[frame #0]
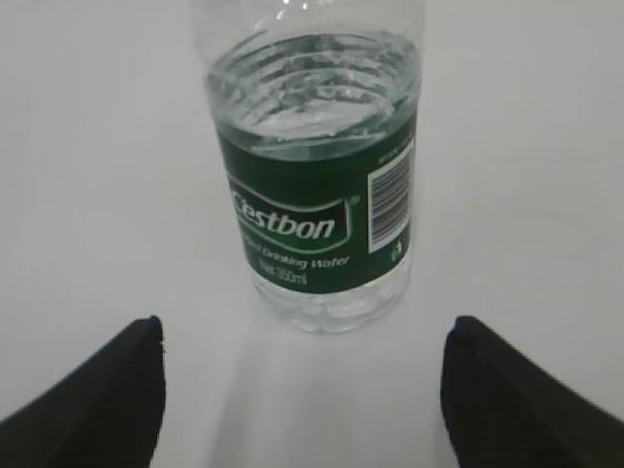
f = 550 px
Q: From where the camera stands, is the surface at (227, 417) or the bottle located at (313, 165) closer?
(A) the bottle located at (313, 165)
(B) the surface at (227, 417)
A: (A)
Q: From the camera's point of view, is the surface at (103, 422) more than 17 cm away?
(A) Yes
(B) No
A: (B)
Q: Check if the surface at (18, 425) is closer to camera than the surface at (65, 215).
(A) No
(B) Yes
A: (B)
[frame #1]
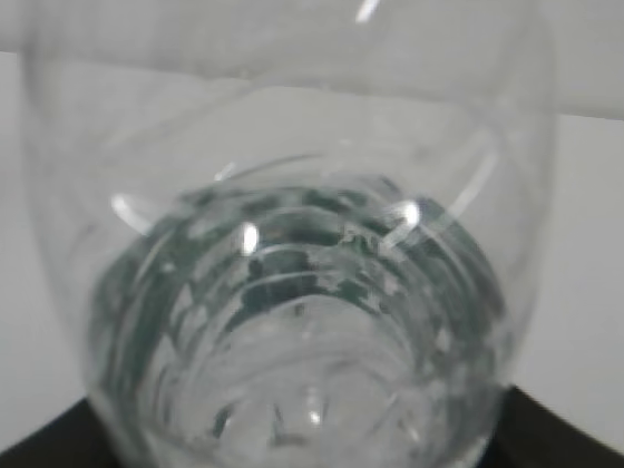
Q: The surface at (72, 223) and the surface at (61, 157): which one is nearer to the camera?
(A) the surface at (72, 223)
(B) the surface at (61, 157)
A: (A)
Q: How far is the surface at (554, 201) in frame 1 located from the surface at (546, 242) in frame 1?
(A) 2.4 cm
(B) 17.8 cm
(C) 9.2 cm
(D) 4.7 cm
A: (D)
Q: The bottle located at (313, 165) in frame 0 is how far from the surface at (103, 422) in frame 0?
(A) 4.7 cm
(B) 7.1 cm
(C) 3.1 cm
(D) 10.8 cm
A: (B)
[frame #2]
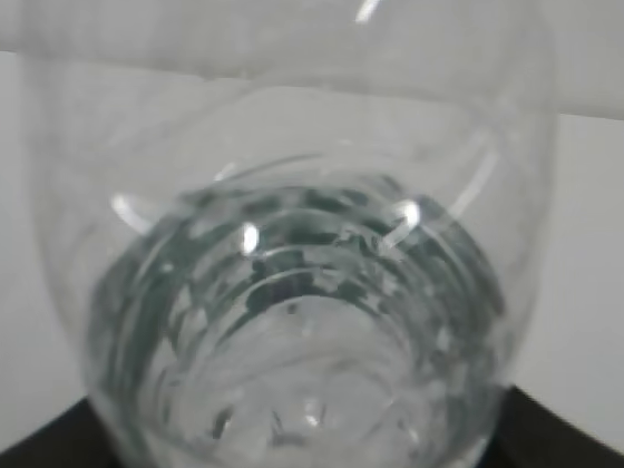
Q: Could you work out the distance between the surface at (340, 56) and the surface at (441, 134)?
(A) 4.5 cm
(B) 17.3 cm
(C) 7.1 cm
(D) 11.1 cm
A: (D)
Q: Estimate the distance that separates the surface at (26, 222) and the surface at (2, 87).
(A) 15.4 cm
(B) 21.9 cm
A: (B)
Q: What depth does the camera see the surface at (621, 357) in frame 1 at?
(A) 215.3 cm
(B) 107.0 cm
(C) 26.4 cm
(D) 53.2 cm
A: (C)
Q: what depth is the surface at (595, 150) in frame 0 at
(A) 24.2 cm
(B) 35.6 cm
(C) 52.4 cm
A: (A)
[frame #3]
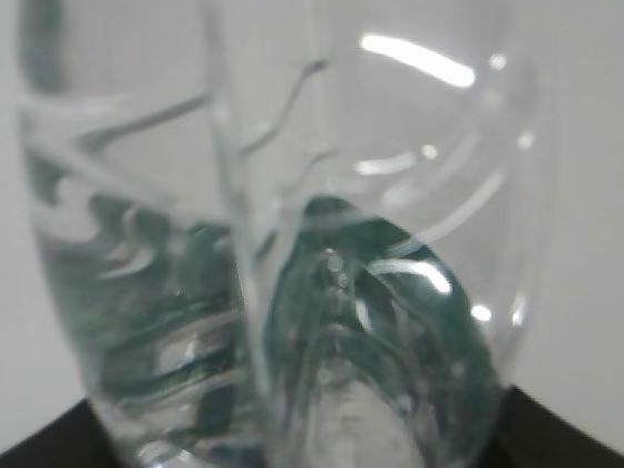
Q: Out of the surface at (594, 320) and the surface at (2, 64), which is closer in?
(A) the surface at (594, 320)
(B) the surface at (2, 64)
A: (A)
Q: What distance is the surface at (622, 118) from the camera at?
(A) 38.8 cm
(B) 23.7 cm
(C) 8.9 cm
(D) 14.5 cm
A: (B)
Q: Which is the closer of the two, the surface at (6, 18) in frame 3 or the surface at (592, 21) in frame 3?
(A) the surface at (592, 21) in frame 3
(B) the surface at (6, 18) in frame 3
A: (A)
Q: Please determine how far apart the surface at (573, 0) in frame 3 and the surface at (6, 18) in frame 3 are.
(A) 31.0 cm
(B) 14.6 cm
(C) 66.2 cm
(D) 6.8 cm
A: (A)
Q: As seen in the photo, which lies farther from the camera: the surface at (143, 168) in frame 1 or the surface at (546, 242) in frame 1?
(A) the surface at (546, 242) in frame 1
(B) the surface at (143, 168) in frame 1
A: (B)
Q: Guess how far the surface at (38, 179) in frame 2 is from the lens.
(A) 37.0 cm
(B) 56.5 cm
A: (A)
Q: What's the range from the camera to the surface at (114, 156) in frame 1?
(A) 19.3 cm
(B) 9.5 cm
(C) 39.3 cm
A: (C)
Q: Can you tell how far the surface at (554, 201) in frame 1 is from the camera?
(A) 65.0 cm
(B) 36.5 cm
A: (B)
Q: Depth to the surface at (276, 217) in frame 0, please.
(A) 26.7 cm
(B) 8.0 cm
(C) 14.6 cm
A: (C)
